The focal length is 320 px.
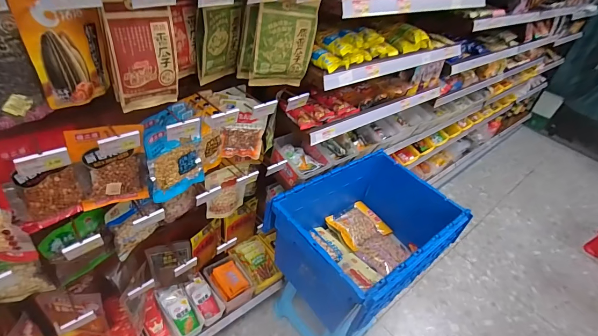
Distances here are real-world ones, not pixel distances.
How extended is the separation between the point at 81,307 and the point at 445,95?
1.71m

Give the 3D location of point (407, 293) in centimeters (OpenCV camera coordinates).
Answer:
(53.9, 63.0, 164.6)

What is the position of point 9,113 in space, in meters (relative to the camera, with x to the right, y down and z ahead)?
(-0.520, -0.098, 0.540)

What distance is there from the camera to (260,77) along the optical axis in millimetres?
896

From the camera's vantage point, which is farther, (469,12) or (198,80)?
(469,12)

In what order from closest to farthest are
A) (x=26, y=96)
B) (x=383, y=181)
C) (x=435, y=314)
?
(x=26, y=96) → (x=383, y=181) → (x=435, y=314)

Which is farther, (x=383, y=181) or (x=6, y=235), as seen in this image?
(x=383, y=181)

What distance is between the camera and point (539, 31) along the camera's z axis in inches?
78.18

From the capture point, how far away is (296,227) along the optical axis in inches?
37.08

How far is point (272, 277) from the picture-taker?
1414 mm

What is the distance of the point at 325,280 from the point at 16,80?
34.11 inches

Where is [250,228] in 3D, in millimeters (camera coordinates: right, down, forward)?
(-222, 275, 1431)

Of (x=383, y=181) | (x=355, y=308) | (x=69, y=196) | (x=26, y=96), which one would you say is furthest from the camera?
(x=383, y=181)

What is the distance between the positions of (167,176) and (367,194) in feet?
2.78

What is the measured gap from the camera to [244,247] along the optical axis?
1427 millimetres

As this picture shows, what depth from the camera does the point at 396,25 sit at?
1172mm

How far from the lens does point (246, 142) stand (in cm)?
99.0

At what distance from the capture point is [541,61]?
2360mm

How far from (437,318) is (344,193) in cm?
85.2

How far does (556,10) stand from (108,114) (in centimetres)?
238.1

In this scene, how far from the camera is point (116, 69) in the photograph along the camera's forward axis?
62.6 centimetres

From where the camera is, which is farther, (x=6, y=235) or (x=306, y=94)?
(x=306, y=94)

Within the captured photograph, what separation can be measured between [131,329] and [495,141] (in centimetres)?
265.2
